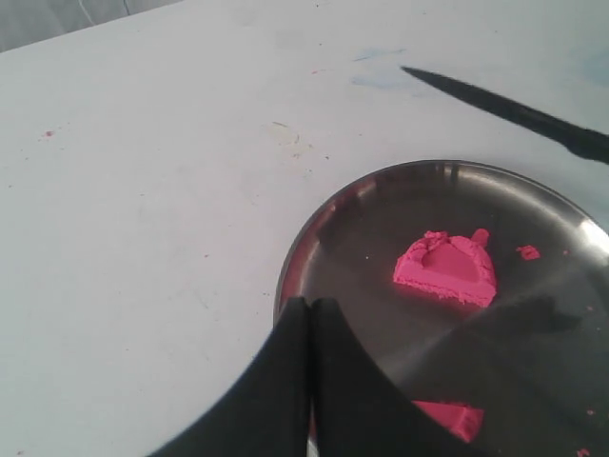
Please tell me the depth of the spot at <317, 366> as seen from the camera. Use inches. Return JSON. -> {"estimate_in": 3.5}
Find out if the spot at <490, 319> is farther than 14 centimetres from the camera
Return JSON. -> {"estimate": true}
